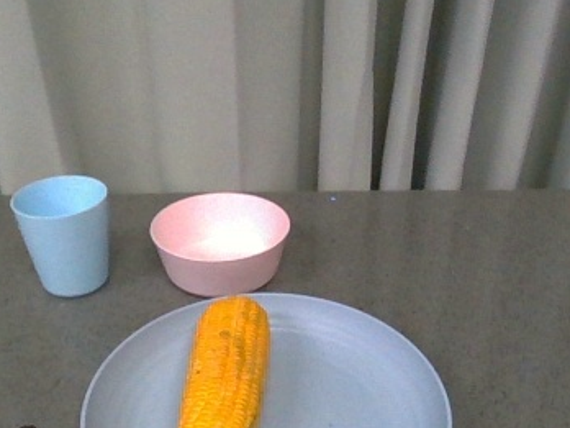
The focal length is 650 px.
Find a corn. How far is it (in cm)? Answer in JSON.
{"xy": [221, 397], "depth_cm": 37.8}
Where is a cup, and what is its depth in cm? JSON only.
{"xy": [66, 233], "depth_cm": 50.8}
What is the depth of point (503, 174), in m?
0.719
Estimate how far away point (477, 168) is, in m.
0.721
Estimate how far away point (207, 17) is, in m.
0.602
